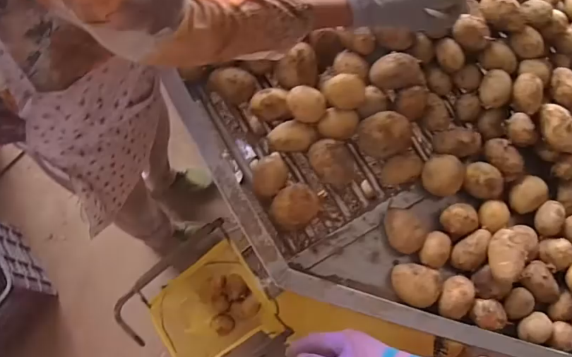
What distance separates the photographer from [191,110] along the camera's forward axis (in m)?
0.594

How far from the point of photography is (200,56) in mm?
459

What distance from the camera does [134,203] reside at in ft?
3.024

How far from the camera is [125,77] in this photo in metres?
0.597

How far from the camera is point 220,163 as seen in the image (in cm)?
56.4

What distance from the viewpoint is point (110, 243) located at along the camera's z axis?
1321 millimetres

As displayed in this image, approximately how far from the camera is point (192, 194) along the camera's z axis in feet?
4.523

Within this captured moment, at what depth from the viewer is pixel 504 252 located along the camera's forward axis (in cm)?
50.2

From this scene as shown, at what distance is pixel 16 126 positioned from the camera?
0.511 metres
